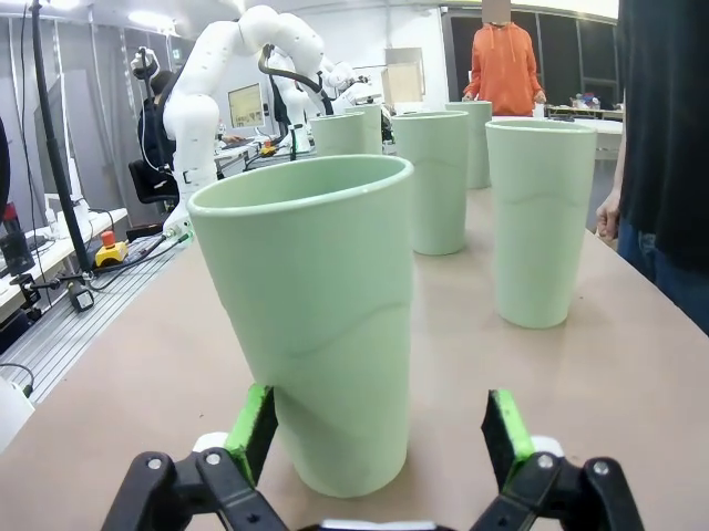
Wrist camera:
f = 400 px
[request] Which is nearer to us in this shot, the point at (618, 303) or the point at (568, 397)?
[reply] The point at (568, 397).
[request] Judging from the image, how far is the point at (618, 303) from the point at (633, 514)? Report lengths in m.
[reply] 0.247 metres.
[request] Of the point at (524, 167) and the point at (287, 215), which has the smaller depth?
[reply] The point at (287, 215).
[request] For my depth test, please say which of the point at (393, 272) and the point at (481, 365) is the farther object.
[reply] The point at (481, 365).
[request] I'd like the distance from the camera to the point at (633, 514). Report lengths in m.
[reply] 0.061 metres.
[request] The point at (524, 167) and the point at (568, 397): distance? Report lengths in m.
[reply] 0.150 metres.
